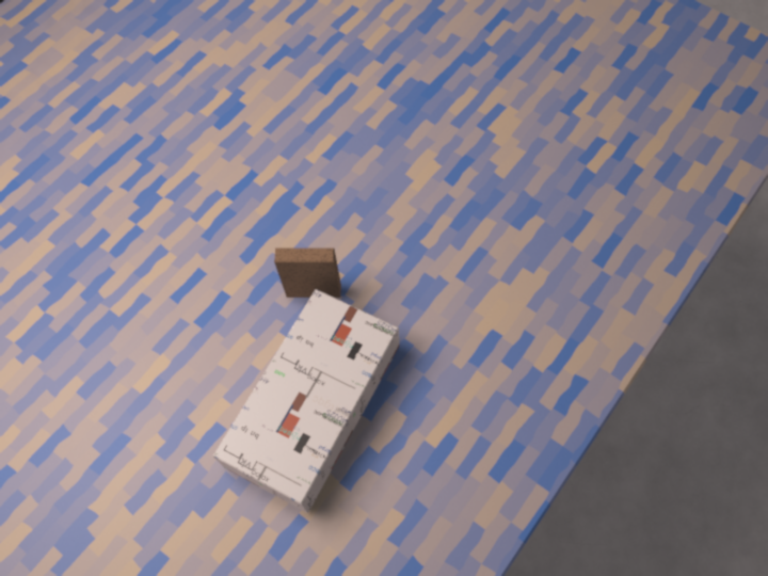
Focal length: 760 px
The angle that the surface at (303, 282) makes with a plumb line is 0°.
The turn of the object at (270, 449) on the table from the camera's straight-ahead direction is 31°.
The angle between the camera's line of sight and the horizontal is 64°.
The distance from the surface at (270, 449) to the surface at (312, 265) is 0.133 metres.
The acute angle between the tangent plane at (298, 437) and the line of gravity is 90°.
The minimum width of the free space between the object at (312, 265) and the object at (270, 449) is 0.009 metres.
